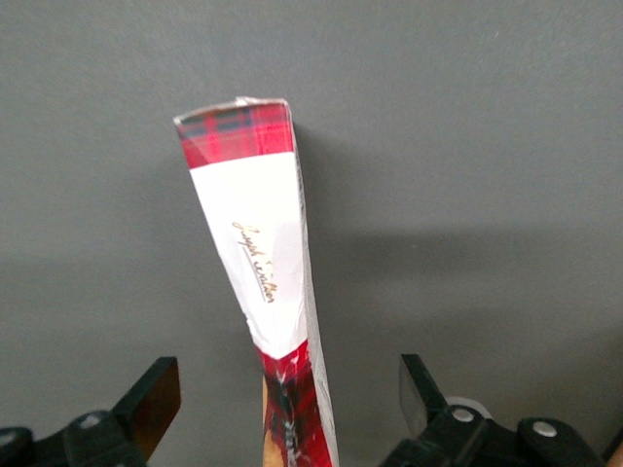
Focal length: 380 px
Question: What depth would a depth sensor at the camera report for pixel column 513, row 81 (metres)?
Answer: approximately 0.224 meters

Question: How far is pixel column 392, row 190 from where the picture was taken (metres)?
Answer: approximately 0.238 meters

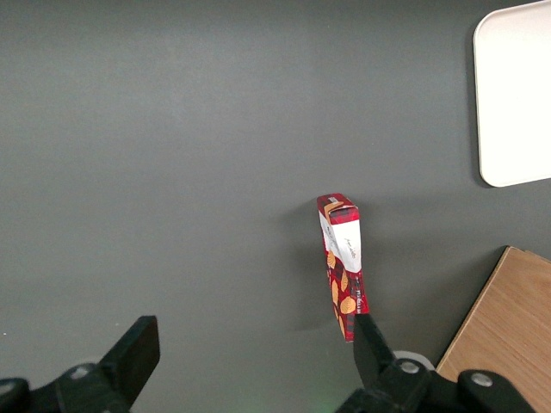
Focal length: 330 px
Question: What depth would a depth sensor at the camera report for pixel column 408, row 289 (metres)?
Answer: approximately 0.597 meters

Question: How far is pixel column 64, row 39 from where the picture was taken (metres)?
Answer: approximately 0.495 meters

